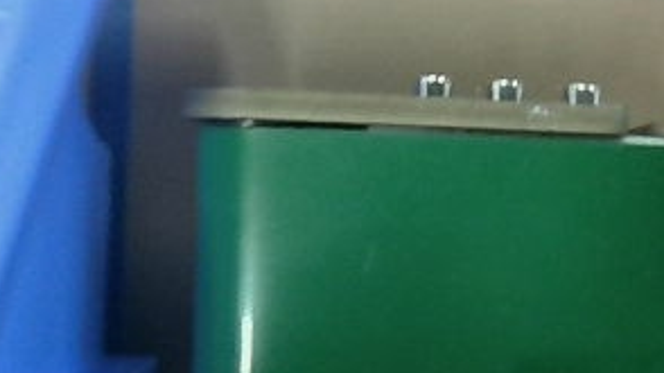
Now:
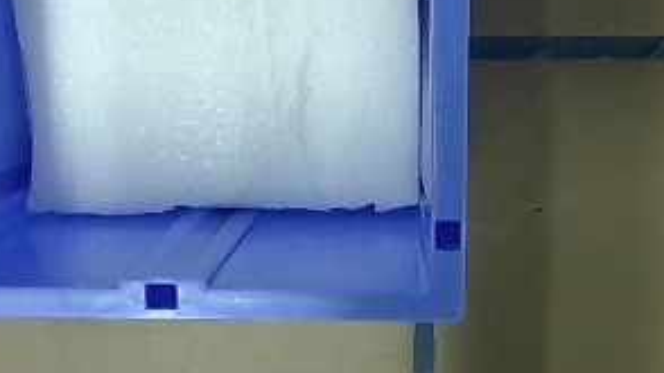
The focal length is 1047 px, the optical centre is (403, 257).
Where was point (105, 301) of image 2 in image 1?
out of view
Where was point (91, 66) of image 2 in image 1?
out of view
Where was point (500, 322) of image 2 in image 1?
out of view
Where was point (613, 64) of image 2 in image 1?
out of view
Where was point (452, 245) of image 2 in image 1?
out of view
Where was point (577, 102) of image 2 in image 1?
out of view
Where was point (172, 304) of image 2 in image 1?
out of view
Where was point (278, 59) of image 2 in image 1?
out of view
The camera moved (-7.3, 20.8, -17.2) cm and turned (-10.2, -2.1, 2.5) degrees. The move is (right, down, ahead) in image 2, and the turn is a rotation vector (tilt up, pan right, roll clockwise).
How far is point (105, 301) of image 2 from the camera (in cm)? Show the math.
Same point in image 1: out of view, so can't triangulate
Depth ≈ 34.9 cm
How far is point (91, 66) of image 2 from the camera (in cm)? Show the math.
Same point in image 1: out of view, so can't triangulate
Depth ≈ 43.6 cm
